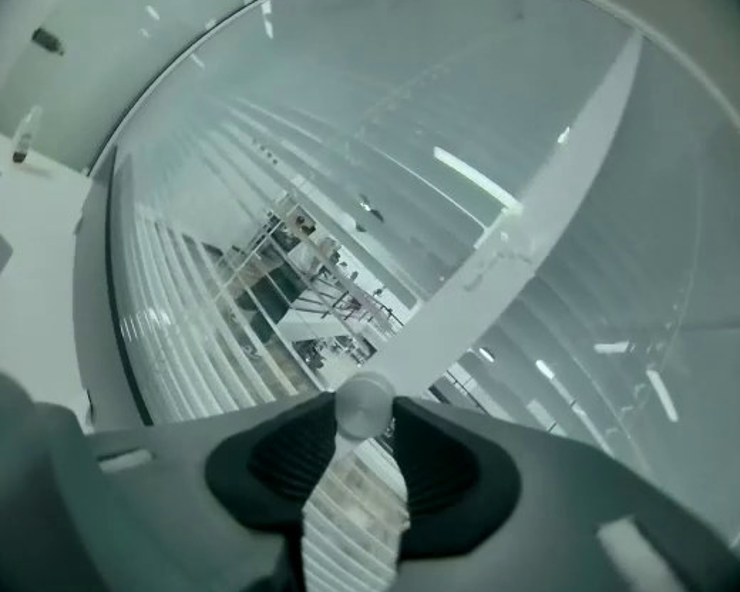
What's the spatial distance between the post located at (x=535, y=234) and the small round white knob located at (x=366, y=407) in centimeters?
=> 13
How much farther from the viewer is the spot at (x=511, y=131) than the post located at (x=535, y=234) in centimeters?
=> 3
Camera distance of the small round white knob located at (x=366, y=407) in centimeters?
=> 10
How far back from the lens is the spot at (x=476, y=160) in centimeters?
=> 14
